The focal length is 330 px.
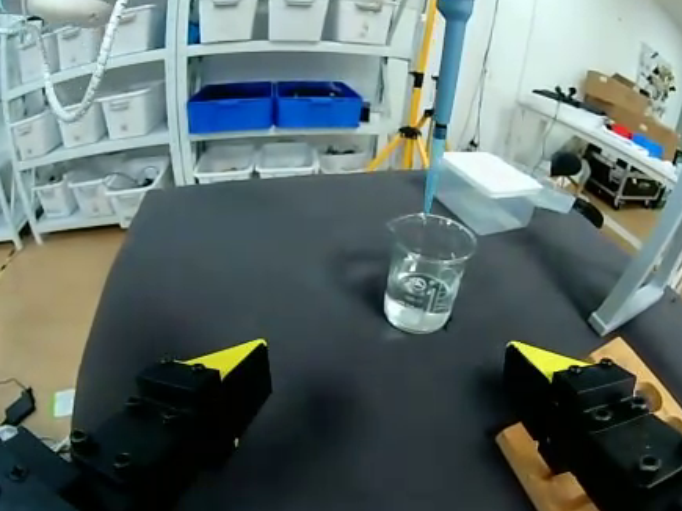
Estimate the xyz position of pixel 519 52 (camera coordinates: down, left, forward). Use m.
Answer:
(-1.613, -1.374, 1.979)

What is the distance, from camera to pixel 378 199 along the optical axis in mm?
453

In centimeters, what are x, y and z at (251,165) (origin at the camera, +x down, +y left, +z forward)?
(-49.9, 51.7, 178.7)

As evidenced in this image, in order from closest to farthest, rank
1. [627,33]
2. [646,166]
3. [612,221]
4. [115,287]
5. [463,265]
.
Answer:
1. [463,265]
2. [115,287]
3. [646,166]
4. [612,221]
5. [627,33]

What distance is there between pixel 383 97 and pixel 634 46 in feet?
10.630

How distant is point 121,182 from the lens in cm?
146.4

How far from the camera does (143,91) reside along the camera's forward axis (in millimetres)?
1238

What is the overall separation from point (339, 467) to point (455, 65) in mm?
246

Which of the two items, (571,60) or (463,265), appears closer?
(463,265)

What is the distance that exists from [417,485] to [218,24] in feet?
5.214

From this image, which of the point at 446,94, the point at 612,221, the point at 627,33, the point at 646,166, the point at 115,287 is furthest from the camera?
the point at 627,33

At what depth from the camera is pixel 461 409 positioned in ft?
0.677

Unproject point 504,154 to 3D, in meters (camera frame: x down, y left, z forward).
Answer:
(-0.859, -1.377, 2.482)

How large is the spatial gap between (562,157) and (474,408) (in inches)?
67.81

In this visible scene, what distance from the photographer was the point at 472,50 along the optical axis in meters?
1.908

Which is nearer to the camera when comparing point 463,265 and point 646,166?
point 463,265

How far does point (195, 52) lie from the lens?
3.903ft

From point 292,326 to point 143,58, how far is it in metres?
1.569

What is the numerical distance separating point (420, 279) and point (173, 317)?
21.1cm

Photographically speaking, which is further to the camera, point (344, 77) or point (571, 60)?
point (571, 60)

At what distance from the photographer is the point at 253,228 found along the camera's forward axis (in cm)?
38.1

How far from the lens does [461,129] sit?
2276 mm

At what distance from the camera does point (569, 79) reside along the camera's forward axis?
2.189 m
